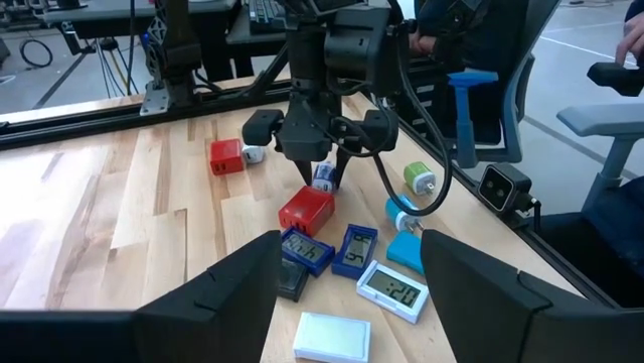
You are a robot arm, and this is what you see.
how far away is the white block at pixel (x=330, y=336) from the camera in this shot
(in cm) 27.2 centimeters
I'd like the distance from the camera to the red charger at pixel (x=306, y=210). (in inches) 14.9 inches
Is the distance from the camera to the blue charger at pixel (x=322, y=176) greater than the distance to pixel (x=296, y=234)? Yes
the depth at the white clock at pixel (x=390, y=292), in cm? 30.6 centimeters
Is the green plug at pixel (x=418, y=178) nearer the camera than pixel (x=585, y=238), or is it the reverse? The green plug at pixel (x=418, y=178)
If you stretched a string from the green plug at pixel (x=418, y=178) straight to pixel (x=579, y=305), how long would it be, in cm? 36.5 centimeters
